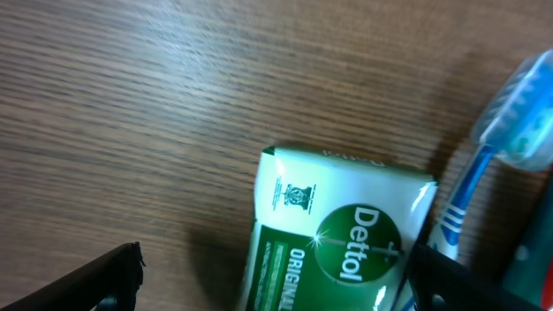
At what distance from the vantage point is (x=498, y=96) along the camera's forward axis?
10.2 centimetres

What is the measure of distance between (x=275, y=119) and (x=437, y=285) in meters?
0.077

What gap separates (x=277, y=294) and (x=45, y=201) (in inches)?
4.33

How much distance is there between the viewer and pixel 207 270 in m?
0.128

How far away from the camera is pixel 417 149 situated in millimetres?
113

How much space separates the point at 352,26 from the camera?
0.349 ft

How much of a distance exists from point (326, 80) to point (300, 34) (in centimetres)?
2.0

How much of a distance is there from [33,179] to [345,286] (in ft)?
0.450

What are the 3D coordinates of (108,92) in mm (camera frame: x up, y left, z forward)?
(26, 68, 116)

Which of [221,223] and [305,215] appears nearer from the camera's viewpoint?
[305,215]

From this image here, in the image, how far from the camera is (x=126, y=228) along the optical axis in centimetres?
12.6

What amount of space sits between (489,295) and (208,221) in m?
0.098

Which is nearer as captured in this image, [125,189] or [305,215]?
[305,215]

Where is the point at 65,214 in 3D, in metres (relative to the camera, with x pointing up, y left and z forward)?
(-0.026, 0.094, 0.127)

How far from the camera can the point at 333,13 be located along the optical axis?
0.347 ft

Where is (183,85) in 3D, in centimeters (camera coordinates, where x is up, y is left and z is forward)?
(2.8, 3.7, 11.4)

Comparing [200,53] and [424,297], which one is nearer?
[424,297]

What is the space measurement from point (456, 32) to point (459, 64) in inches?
0.47

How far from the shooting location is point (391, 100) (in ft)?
0.363

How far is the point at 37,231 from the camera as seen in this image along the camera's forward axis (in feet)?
0.422

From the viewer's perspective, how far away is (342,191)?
0.298ft
